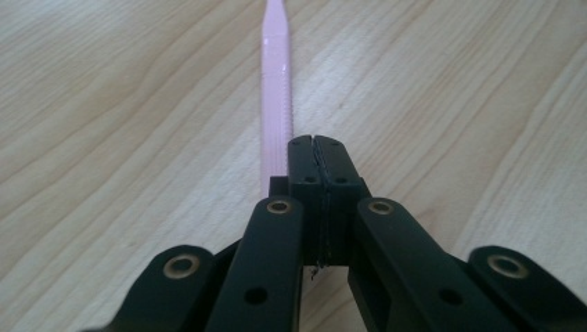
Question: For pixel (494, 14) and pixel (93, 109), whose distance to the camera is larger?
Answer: Pixel (494, 14).

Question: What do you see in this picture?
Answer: A black two-fingered gripper with its fingers together is over a light wooden surface, with a slim pale pink object lying just beyond it.

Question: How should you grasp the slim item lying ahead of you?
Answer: Open your fingers and close them gently across its narrow sides.

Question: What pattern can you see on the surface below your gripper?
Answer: Light wood grain

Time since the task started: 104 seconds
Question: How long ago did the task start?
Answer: 104 seconds ago

